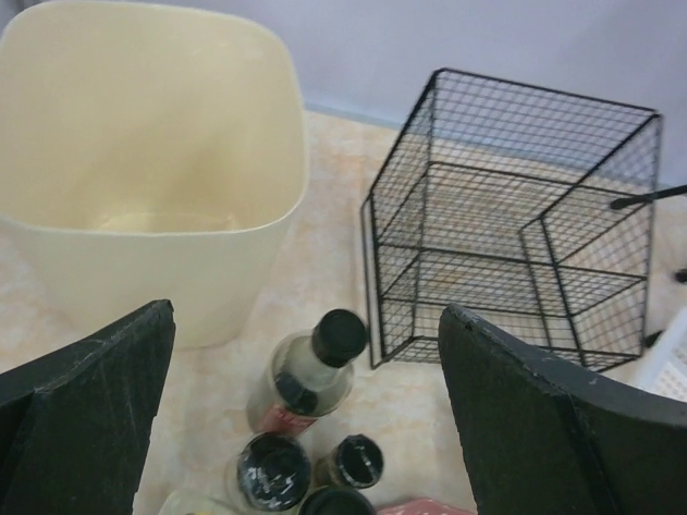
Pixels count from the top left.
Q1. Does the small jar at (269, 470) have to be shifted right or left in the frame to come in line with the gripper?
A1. right

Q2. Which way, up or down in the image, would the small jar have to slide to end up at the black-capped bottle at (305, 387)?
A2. up

